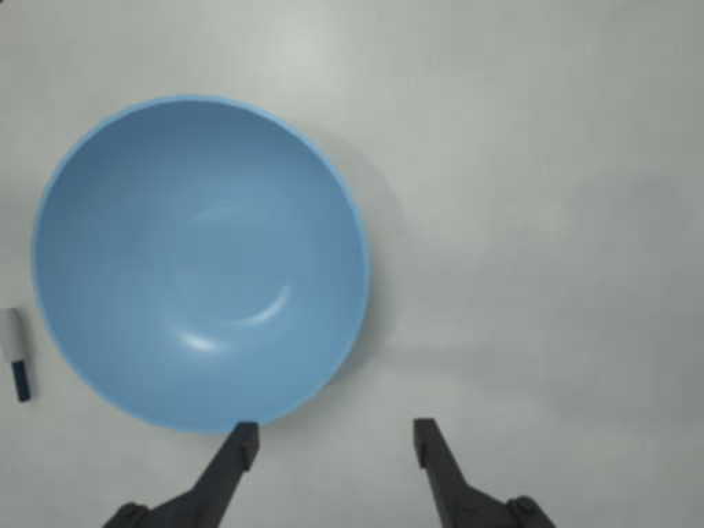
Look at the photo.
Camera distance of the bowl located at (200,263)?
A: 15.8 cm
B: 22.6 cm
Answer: B: 22.6 cm
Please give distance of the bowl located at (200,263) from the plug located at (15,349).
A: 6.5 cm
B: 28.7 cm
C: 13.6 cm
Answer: C: 13.6 cm
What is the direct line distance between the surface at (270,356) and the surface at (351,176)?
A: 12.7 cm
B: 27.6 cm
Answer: A: 12.7 cm
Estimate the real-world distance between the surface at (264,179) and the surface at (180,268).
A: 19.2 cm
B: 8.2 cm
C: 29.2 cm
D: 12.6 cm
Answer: B: 8.2 cm
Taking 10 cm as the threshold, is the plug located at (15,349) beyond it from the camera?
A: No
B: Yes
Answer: B: Yes
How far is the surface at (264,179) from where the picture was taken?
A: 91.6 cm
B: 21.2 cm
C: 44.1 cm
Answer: B: 21.2 cm
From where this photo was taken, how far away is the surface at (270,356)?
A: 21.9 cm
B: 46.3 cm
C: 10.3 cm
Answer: A: 21.9 cm
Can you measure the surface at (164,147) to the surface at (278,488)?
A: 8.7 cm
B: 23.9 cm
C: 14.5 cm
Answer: B: 23.9 cm
